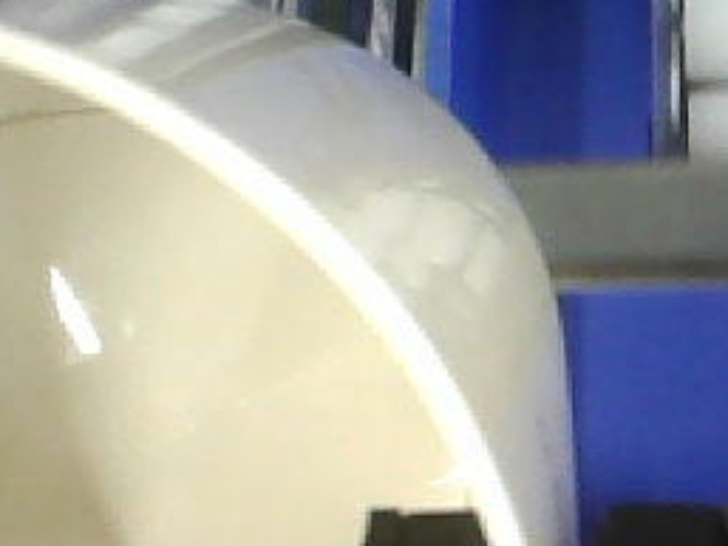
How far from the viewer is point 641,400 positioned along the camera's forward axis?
36.94 inches

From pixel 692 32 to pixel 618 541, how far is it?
0.970 feet

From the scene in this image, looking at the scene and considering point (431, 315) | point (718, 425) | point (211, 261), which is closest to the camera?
point (431, 315)

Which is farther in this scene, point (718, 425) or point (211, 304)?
point (718, 425)

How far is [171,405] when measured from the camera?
171mm

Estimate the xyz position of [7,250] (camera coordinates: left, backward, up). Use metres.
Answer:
(0.040, -0.169, 0.003)

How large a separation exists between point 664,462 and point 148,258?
0.824 meters

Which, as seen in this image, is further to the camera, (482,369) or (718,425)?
(718,425)

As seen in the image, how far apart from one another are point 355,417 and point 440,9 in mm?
672

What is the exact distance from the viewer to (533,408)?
11.3cm

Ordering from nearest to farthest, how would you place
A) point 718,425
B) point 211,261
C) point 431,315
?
point 431,315 < point 211,261 < point 718,425

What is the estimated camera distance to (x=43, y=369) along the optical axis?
0.174m

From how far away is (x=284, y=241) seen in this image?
15.9cm

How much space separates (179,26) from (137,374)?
0.207ft

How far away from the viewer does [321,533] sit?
169 millimetres

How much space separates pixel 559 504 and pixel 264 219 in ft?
0.197

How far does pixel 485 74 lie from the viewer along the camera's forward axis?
843 mm

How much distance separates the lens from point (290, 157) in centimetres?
10.2

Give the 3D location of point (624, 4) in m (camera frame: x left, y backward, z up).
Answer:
(-0.166, -0.885, 0.173)

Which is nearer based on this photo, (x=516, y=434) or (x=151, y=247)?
(x=516, y=434)

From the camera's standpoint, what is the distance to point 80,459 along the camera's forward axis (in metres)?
0.177

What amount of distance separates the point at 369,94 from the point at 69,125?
0.047m

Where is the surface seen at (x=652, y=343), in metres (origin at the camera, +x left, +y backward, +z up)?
(-0.194, -0.934, -0.048)
